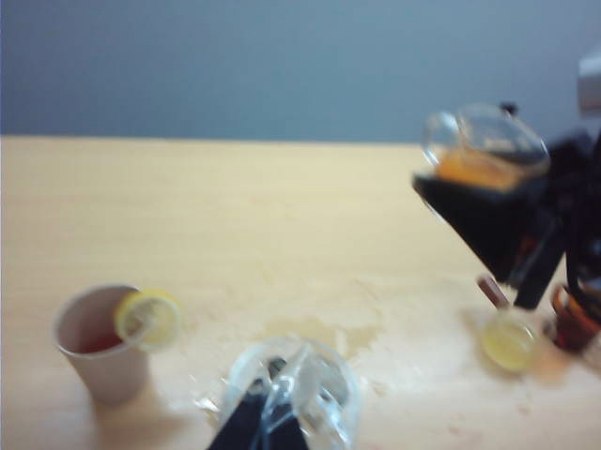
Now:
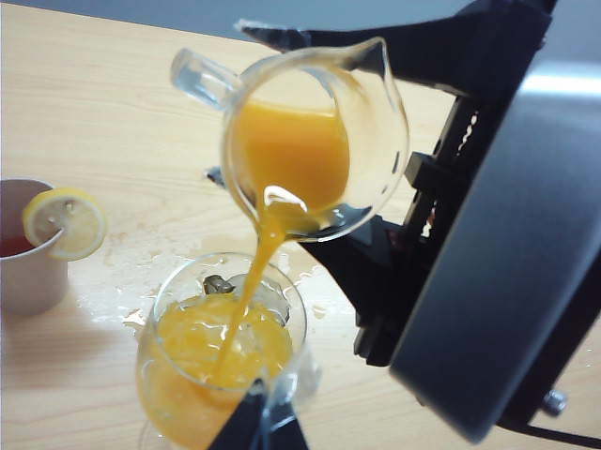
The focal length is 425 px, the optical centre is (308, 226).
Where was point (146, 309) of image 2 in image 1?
[217, 395]
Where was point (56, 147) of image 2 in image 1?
[141, 252]
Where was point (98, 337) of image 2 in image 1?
[174, 421]
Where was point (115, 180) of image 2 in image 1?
[189, 276]
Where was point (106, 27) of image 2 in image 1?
[180, 146]
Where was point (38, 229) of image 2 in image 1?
[127, 327]
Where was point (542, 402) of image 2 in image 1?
on the gripper
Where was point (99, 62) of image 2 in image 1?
[174, 176]
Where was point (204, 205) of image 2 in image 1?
[265, 293]
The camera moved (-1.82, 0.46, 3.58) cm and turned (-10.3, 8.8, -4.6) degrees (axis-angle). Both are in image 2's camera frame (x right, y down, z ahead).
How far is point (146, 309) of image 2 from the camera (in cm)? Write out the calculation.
Same point in image 1: (217, 395)
Lens distortion: small
Without the rotation = (217, 395) rotated by (10.3, -8.8, 4.6) degrees = (142, 307)
Disparity in x = 142 - 146 = -4 px, too small to triangulate
Depth ≈ 37.9 cm
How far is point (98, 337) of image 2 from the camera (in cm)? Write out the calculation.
Same point in image 1: (174, 421)
Lens distortion: small
Without the rotation = (174, 421) rotated by (10.3, -8.8, 4.6) degrees = (96, 330)
Disparity in y = 330 - 337 = -7 px, too small to triangulate
Depth ≈ 35.3 cm
